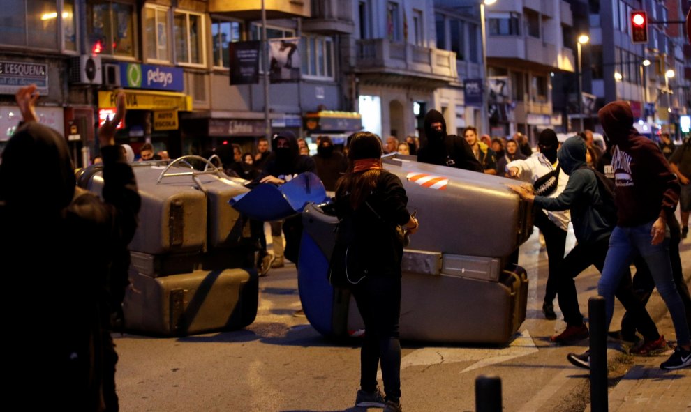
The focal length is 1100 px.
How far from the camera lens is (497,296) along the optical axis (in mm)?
8055

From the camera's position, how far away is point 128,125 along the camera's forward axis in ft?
92.3

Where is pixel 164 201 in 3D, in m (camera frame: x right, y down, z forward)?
(-1.43, -0.04, 8.70)

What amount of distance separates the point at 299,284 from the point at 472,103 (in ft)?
126

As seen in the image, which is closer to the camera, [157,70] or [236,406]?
[236,406]

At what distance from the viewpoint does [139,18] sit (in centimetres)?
2841

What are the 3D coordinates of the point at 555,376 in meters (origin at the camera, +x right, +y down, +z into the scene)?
(1.41, 1.15, 7.44)

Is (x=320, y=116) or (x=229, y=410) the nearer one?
(x=229, y=410)

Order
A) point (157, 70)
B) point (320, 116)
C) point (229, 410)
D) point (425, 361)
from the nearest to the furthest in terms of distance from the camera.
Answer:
1. point (229, 410)
2. point (425, 361)
3. point (157, 70)
4. point (320, 116)

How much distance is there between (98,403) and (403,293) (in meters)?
4.54

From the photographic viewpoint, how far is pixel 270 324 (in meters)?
9.83

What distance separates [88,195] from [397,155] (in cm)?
573

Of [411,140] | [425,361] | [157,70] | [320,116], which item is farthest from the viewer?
[320,116]

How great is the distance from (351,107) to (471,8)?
50.4 feet

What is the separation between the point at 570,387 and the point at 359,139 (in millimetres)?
2188

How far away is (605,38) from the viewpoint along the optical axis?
7506 centimetres

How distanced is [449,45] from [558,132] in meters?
16.8

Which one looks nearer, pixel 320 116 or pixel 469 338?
pixel 469 338

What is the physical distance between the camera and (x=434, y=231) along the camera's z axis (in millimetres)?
8070

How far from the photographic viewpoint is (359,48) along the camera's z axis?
38.6m

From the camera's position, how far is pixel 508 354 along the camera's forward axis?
8.17 m

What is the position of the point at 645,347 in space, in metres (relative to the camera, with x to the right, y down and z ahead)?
(2.16, 1.02, 7.95)

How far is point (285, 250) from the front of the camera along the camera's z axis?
10.2m
